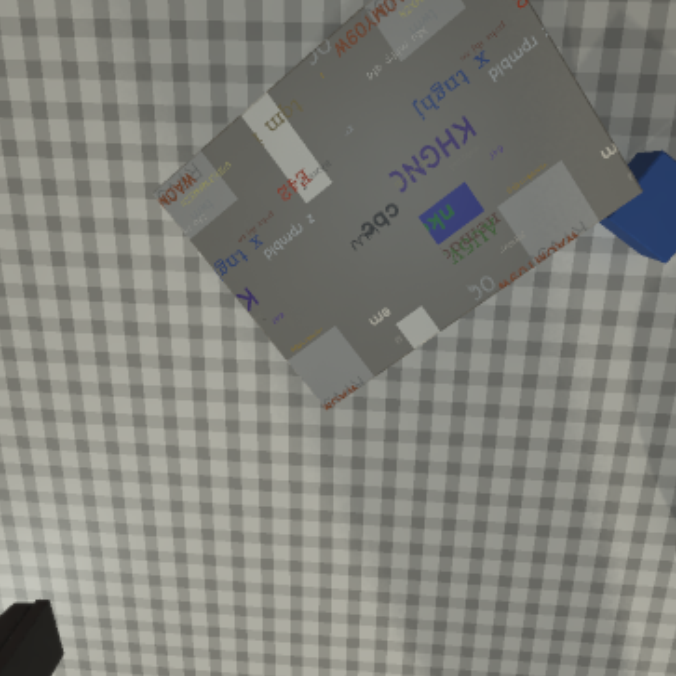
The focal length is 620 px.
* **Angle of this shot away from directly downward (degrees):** 16°
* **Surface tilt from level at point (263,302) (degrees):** 0°
